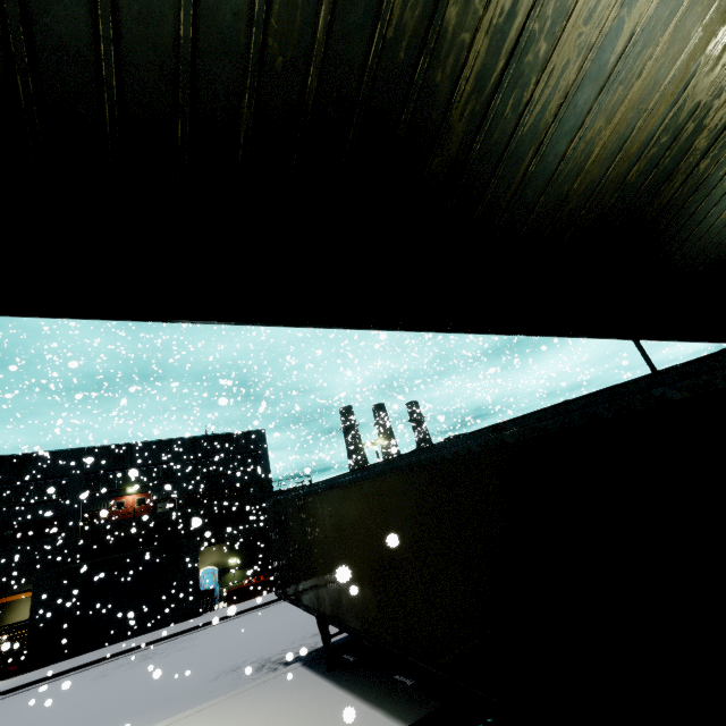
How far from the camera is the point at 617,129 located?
4.62 m

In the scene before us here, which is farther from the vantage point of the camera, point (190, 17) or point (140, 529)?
point (140, 529)

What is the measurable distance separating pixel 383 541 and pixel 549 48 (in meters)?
6.57

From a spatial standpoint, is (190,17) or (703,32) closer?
(190,17)

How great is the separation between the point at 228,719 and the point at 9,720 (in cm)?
1200

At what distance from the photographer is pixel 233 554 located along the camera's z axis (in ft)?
111

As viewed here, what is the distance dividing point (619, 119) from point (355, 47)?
363 cm

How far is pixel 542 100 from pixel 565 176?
1146 millimetres

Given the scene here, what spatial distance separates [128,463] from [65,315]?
120ft

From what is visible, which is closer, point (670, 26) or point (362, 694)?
point (670, 26)

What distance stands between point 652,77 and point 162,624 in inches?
1283

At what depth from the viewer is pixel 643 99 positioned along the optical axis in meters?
4.48

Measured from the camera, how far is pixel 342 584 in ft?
23.5

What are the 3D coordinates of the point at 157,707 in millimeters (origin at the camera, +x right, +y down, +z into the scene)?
(-5579, 9329, 9836)

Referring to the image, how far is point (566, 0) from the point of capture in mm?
3424

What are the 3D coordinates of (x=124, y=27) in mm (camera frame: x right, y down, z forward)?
(-1620, -2274, 2463)

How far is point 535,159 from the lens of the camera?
443 centimetres

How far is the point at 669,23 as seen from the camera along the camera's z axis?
397cm

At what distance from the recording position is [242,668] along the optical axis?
11242mm

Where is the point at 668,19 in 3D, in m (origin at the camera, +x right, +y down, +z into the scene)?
(3.32, -3.73, 3.94)

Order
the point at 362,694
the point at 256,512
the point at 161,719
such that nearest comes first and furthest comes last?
1. the point at 362,694
2. the point at 161,719
3. the point at 256,512

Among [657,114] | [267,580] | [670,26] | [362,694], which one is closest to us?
[670,26]

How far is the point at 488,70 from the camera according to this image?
3.56 m
